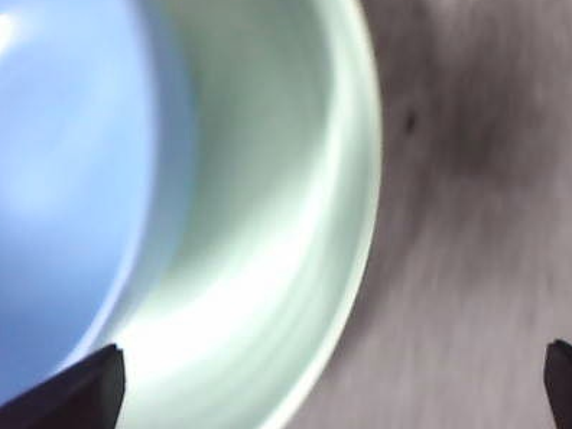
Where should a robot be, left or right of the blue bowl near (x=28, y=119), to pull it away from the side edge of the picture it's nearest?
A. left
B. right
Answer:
B
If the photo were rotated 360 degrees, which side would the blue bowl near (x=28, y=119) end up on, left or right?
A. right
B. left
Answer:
B
